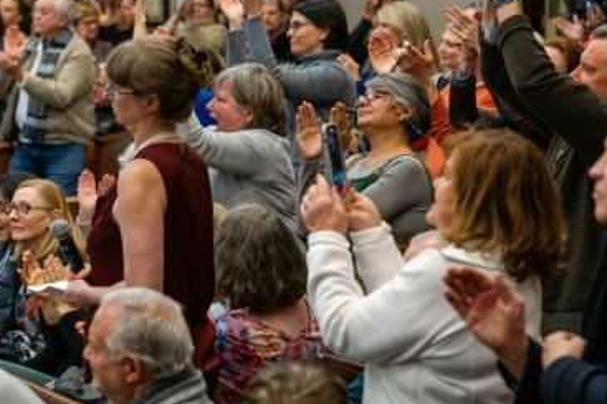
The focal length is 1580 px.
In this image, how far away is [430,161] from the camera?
5.27 meters

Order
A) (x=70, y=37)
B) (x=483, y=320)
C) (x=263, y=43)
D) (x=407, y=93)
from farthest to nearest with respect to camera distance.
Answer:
(x=70, y=37)
(x=263, y=43)
(x=407, y=93)
(x=483, y=320)

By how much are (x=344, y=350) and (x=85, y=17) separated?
891 centimetres

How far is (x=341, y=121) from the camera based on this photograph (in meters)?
4.86

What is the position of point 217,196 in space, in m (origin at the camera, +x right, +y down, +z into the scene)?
(-0.31, -0.02, 5.65)

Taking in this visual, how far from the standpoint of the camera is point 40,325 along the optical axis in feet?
17.1

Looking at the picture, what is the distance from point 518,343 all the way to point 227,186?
2.94m

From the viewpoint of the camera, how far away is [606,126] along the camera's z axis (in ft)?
12.3

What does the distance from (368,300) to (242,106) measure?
8.95ft

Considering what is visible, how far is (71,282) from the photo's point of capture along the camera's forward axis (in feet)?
12.2

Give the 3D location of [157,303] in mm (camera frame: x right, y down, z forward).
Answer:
(-302, 211, 3263)

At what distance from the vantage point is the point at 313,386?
279 cm

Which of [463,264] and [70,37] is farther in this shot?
[70,37]

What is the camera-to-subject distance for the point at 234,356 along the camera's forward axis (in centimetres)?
405

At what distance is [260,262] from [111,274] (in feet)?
1.59

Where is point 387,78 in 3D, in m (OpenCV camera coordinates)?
(0.27, -0.39, 5.01)

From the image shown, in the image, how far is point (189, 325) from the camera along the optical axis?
12.3ft

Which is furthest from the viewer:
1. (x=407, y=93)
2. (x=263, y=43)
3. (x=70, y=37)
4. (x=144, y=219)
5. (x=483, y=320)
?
(x=70, y=37)

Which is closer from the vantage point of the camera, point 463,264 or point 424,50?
point 463,264

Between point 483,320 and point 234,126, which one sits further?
point 234,126

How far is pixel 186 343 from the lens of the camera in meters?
3.25

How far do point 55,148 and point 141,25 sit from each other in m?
1.74

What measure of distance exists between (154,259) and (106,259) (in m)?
0.23
